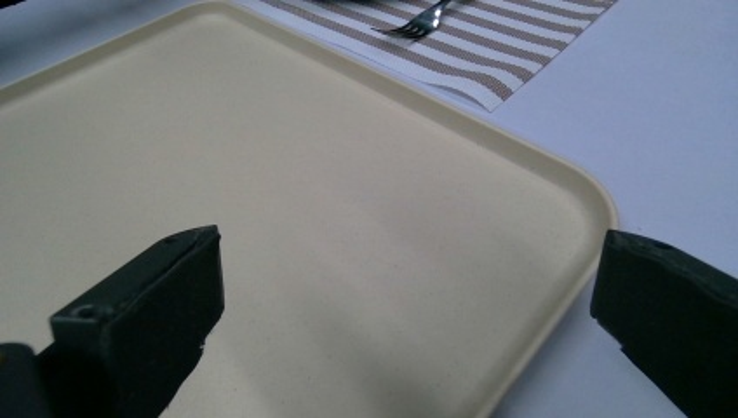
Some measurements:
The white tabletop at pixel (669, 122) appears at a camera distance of 20.5 cm.
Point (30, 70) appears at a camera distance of 31.9 cm.
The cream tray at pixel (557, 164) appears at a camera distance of 18.0 cm.
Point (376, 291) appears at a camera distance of 16.1 cm.
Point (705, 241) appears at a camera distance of 16.1 cm.
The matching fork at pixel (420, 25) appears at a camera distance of 29.2 cm.
